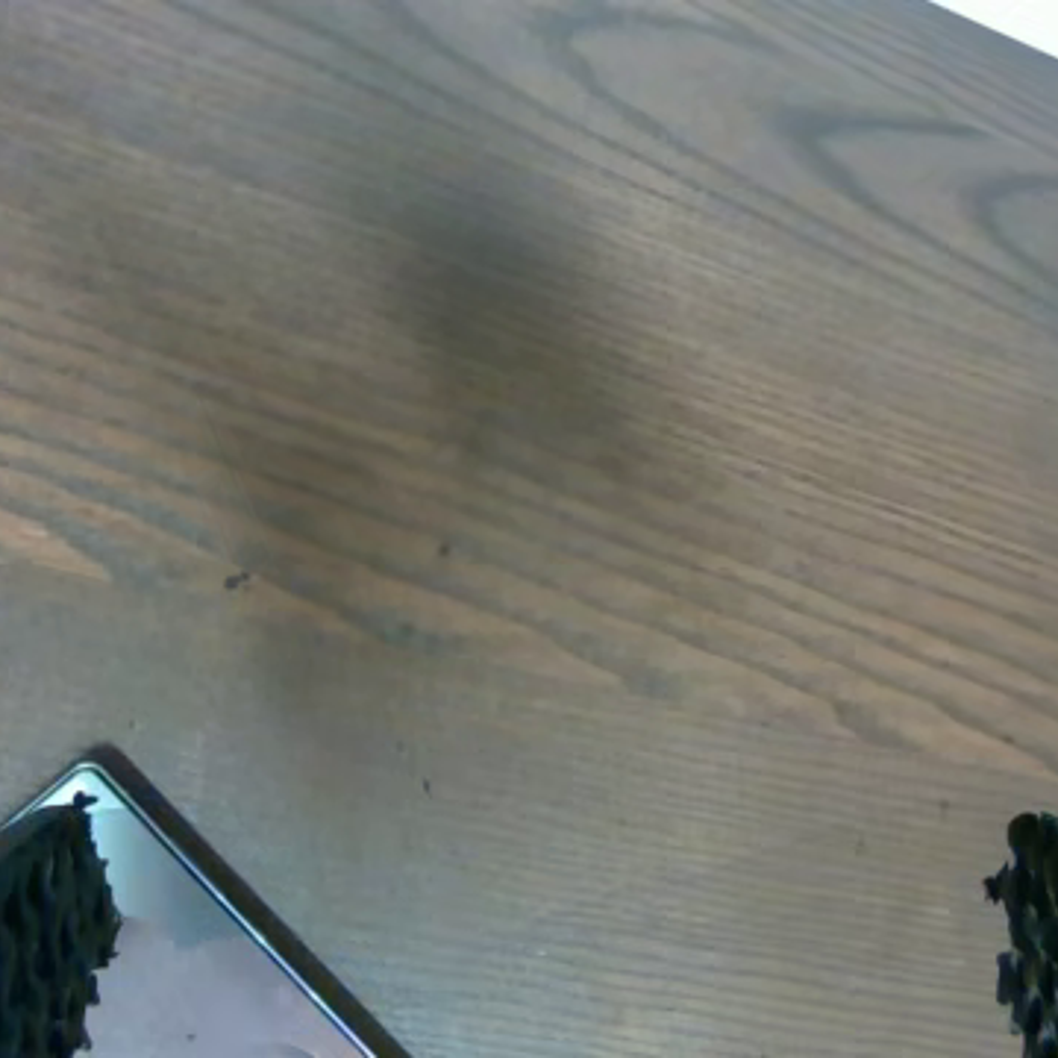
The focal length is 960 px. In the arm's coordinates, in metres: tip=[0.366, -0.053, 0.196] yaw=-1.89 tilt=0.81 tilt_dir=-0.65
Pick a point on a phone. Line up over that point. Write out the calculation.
Phone: pixel (216, 988)
Going straight down, the gripper lands at: (352, 835)
Offset right in the picture ≈ -0.034 m
Offset up in the picture ≈ -0.041 m
Picture right, in the arm's axes = (cos(yaw), sin(yaw)) = (cos(-1.89), sin(-1.89)) = (-0.314, -0.949)
Picture up, in the arm's axes = (-sin(yaw), cos(yaw)) = (0.949, -0.314)
Move = offset right · picture right + offset up · picture up = -0.034 · (-0.314, -0.949) + (-0.041) · (0.949, -0.314) = (-0.028, 0.045) m
New position = tip + move = (0.366, -0.053) + (-0.028, 0.045) = (0.338, -0.008) m
Length of the move = √((-0.028)² + 0.045²) = 0.053 m
Lined up before moving (within 0.02 m)? 0.053 ≥ 0.02, so no
